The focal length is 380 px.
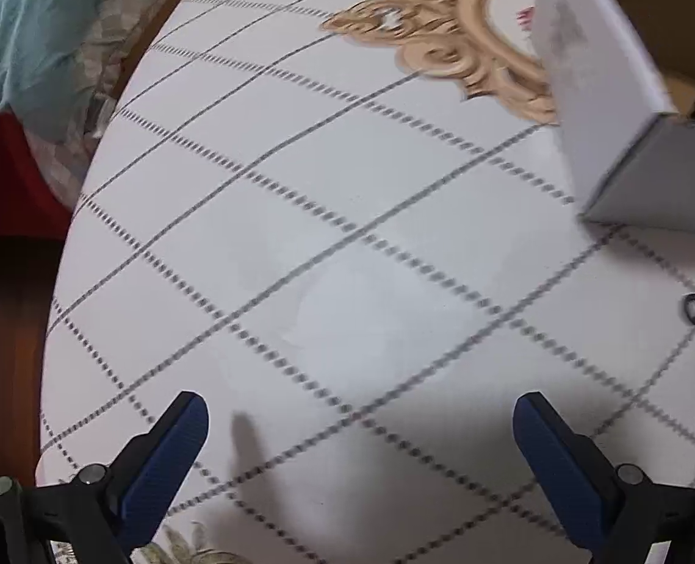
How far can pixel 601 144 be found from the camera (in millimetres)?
100

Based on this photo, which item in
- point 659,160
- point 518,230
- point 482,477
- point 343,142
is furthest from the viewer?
point 343,142

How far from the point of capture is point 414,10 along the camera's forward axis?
0.18 meters

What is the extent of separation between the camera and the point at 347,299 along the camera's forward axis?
0.14 meters

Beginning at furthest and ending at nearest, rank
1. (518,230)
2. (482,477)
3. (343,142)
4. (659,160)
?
(343,142) > (518,230) > (482,477) > (659,160)

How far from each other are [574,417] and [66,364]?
237mm

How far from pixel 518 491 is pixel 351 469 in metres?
0.06

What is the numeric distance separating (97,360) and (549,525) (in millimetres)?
211

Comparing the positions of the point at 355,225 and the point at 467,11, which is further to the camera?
the point at 467,11

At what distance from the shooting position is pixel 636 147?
7.9cm

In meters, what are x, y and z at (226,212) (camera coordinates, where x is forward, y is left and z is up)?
(0.159, 0.054, 0.031)

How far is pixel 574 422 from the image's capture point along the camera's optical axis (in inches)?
4.38

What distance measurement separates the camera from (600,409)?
0.361 ft

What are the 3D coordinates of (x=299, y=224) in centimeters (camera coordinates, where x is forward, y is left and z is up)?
(15.1, 1.9, 2.3)

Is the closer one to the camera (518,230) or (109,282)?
(518,230)

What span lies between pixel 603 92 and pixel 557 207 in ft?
0.17

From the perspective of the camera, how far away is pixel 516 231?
13.4 centimetres

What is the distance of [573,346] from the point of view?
0.12m

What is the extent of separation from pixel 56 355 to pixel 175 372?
8.9 centimetres

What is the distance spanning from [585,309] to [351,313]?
0.295 feet

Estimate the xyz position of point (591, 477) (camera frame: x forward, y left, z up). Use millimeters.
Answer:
(62, -54, -43)

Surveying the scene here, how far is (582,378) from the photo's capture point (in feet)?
0.38

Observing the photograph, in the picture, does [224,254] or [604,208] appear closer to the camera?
[604,208]
